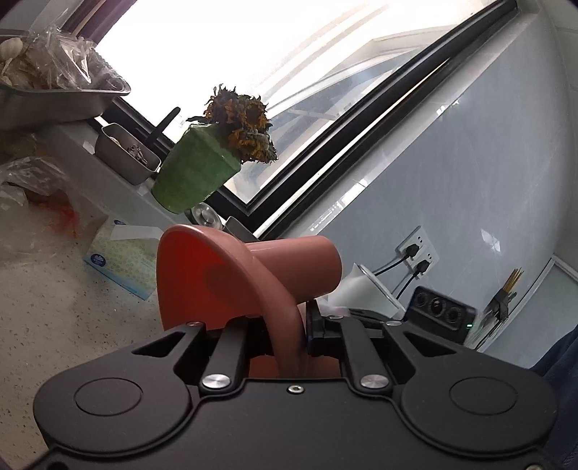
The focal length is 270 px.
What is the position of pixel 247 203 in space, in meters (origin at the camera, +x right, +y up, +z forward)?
(-0.127, 0.090, 0.705)

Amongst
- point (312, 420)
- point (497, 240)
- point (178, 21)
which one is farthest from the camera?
point (497, 240)

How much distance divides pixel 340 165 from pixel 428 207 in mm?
247

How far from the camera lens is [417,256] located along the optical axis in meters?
0.669

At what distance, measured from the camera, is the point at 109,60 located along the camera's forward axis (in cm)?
42.3

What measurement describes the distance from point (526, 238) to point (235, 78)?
1.367m

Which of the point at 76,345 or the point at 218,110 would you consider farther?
the point at 218,110

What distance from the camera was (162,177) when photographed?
17.11 inches

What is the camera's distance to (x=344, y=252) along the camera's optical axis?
59.7 centimetres

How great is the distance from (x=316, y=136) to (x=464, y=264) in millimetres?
652

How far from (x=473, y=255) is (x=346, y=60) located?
75.3 centimetres

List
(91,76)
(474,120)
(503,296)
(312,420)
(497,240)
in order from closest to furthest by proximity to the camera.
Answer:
(312,420), (91,76), (474,120), (497,240), (503,296)

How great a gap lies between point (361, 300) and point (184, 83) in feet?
2.012

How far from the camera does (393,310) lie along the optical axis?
47.4 cm

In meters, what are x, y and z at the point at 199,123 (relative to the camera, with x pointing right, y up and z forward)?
(-0.181, 0.215, 0.454)

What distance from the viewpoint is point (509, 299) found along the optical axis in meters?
1.075

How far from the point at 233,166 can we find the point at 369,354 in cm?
42.8

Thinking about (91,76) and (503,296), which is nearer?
(91,76)

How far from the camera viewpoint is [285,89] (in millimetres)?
600

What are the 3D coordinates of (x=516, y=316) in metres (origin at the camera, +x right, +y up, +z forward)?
(1.520, -0.543, 1.331)

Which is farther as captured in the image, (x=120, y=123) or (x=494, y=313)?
(x=494, y=313)

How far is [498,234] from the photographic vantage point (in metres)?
0.815

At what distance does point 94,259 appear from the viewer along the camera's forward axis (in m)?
0.321
